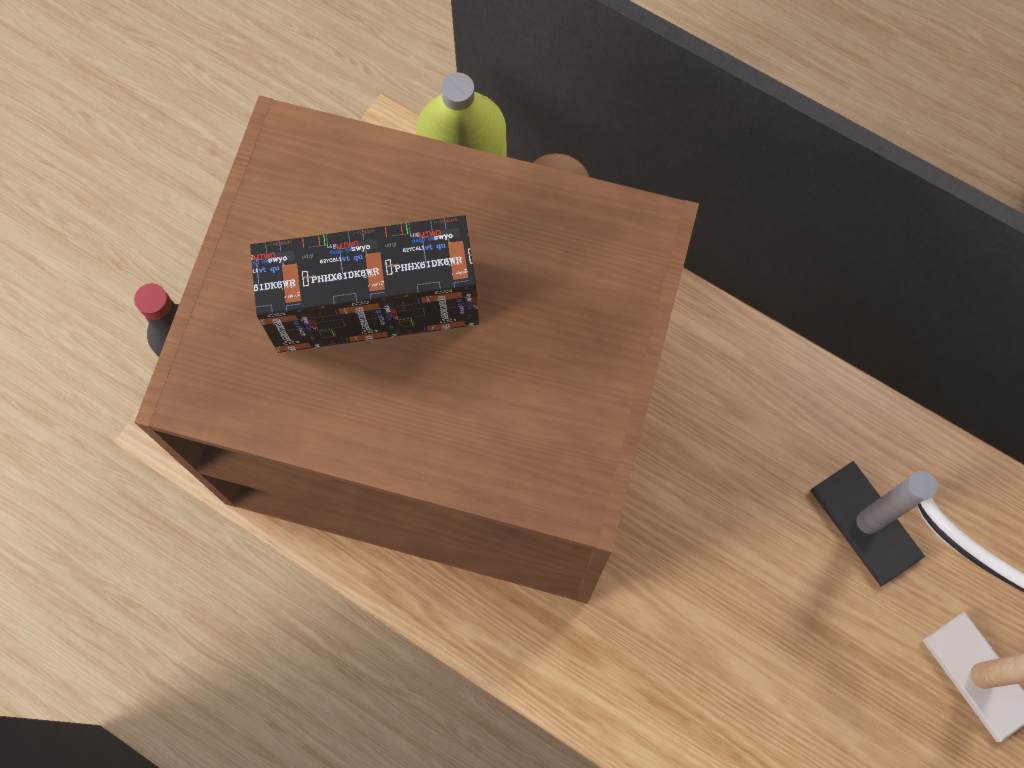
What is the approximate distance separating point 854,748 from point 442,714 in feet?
2.569

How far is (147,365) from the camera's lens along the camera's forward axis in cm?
202.1

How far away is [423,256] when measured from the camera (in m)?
0.938

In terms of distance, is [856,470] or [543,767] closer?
[856,470]

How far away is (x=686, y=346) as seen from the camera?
1.358 m

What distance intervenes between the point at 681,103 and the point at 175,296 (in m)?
1.018

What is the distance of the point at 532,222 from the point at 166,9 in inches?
57.40

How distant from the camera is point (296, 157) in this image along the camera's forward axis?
1064mm

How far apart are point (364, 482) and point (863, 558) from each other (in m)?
0.582

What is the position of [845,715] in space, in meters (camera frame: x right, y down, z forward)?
(0.341, 0.339, 1.239)

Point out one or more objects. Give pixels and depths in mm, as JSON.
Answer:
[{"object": "box", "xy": [365, 284], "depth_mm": 931}]

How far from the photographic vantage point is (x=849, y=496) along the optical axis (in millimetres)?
1292

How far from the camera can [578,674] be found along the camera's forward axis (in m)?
1.251

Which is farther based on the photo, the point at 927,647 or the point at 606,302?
the point at 927,647

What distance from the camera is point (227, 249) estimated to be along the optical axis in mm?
1037

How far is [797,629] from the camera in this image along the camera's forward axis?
4.149 feet

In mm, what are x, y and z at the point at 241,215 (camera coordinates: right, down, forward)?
(-234, -146, 1047)

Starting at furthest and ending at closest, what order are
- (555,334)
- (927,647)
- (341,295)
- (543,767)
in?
(543,767)
(927,647)
(555,334)
(341,295)
